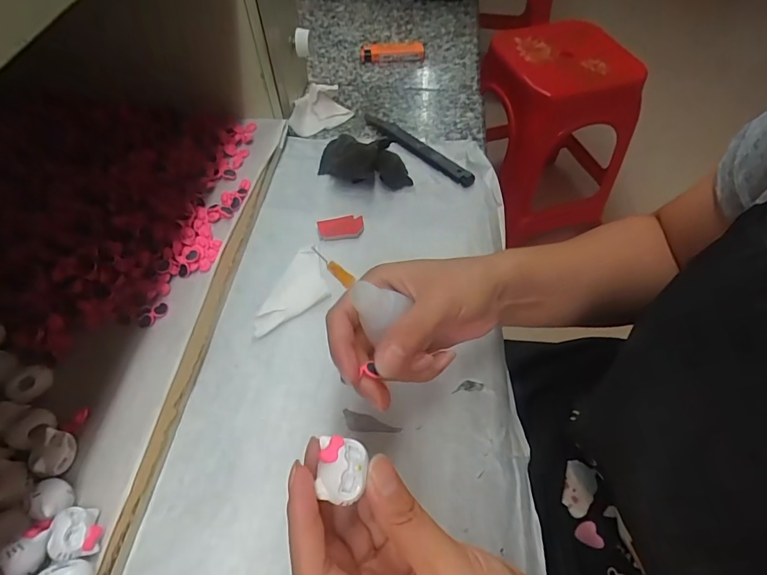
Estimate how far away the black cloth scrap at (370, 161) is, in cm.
41.2
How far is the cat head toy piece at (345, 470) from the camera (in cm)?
18.0
